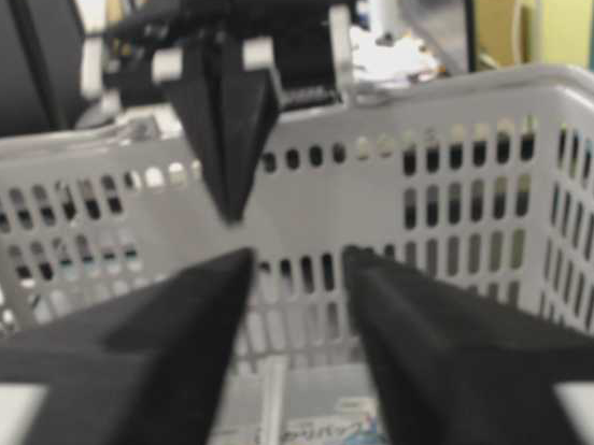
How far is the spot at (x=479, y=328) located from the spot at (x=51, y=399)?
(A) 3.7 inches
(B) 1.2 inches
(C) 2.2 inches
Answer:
C
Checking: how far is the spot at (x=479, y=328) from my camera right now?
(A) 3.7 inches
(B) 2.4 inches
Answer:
A
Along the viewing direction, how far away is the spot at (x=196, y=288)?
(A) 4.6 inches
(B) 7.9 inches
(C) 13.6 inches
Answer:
A
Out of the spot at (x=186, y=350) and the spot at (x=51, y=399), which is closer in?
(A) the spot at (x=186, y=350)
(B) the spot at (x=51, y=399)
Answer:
B
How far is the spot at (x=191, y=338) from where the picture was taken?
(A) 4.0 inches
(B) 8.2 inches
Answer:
A
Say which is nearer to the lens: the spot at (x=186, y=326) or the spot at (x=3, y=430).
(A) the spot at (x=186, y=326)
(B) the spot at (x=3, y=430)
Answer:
B
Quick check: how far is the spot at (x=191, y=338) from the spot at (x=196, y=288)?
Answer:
0.6 inches
